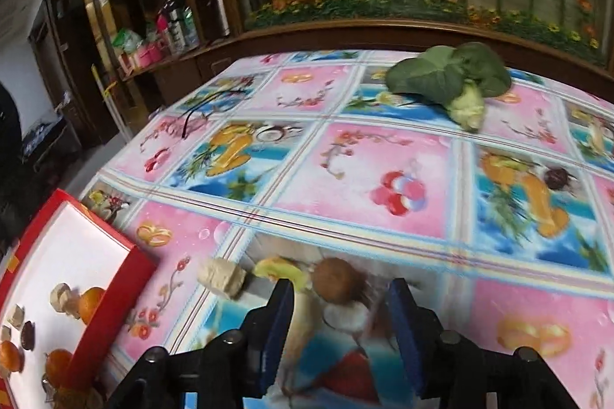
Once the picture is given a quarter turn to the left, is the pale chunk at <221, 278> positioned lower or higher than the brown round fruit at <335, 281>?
Lower
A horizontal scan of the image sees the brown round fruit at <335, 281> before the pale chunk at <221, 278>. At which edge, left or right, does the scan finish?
Left
